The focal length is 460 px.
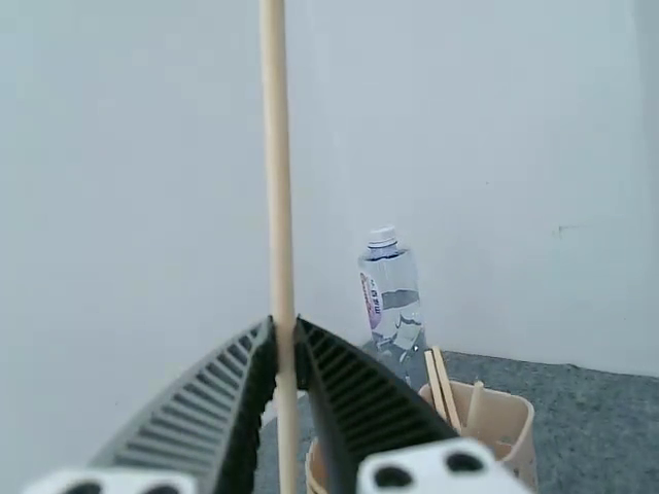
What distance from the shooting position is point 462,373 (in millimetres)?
610

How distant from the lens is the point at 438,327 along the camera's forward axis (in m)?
0.721

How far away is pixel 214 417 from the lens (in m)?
0.088

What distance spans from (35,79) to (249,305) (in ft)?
1.154

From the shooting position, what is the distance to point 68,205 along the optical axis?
18.59 inches

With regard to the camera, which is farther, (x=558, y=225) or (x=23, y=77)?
(x=558, y=225)

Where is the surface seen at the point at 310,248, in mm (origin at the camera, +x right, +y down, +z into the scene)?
(-26, 0, 724)

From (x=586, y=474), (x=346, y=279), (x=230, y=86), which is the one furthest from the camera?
(x=346, y=279)

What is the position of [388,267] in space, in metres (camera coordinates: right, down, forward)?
(0.069, 0.021, 0.525)

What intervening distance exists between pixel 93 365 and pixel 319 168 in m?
0.425

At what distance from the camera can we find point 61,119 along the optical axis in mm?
471

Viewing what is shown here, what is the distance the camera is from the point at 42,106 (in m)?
0.459

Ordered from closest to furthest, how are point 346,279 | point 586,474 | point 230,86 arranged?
1. point 586,474
2. point 230,86
3. point 346,279

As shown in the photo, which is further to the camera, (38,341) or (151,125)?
(151,125)

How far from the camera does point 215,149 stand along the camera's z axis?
23.59 inches

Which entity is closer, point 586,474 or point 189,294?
point 586,474

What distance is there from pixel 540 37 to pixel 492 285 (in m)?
0.316

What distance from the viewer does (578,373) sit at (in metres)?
0.571

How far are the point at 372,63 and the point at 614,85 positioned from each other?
1.007ft

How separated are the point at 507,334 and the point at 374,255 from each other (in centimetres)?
26.3

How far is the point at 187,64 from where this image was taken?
1.924ft

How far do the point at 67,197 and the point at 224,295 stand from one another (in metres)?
0.218

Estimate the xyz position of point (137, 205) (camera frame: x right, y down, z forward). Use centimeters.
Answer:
(-21.4, -4.9, 52.5)
